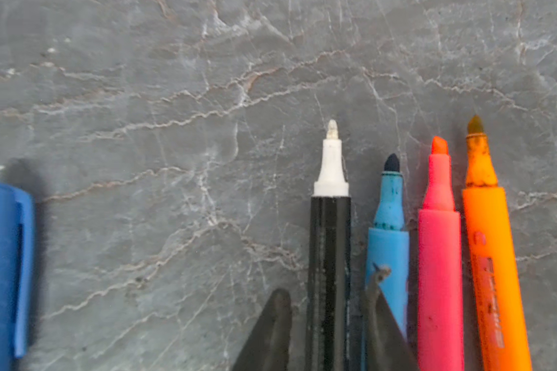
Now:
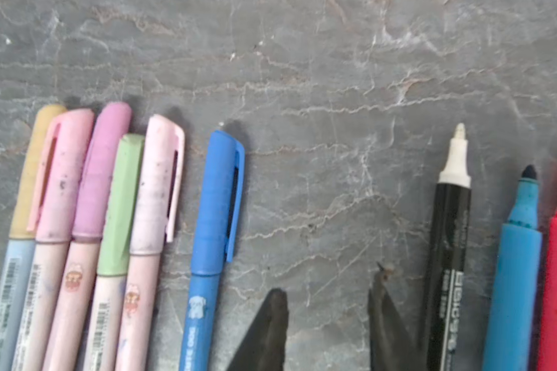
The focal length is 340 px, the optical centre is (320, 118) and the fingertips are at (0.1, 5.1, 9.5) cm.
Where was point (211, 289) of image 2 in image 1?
out of view
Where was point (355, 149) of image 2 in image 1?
[191, 169]
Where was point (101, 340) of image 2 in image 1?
out of view
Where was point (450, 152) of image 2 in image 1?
[323, 157]
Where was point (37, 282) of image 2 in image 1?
out of view
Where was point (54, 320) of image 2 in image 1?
out of view
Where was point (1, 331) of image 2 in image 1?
out of view
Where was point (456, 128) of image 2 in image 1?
[327, 126]
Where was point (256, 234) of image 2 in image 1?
[63, 308]
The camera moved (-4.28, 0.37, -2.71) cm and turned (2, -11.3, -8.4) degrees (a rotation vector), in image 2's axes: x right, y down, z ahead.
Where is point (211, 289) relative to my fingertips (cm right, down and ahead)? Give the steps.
In image 1: out of view, so can't triangulate
Depth: about 14.5 cm
Right of the camera: about -4.7 cm
Down from the camera: about 6.8 cm
From the fingertips = (right, down, depth) - fingertips = (-4.7, 6.8, 14.5) - (0.1, 5.1, 9.5) = (-4.8, 1.7, 5.0) cm
Between the fingers? no
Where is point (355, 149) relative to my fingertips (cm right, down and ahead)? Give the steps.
In image 1: (191, 169)
Lens distortion: small
Without the rotation = (191, 169) rotated by (-2, 11.3, 8.4) degrees = (256, 164)
Disparity in x = 256 - 355 = -99 px
Pixels from centre = 256 - 320 = -64 px
Depth = (focal length * move right - pixels from centre * move ahead) / disparity = (340 * (-4.28) - (-64) * (-2.71)) / (-99) = (-1455.2 - 173.44) / (-99) = -1628.64 / (-99) = 16.5 cm
Right of the camera = (x - centre x) * depth / focal length = (355 - 320) * 16.5 / 340 = 1.7 cm
Down from the camera = (y - centre y) * depth / focal length = (149 - 118) * 16.5 / 340 = 1.5 cm
From the fingertips = (right, down, depth) - fingertips = (1.7, 1.5, 16.5) - (0.1, 5.1, 9.5) = (1.6, -3.6, 7.0) cm
Between the fingers? no
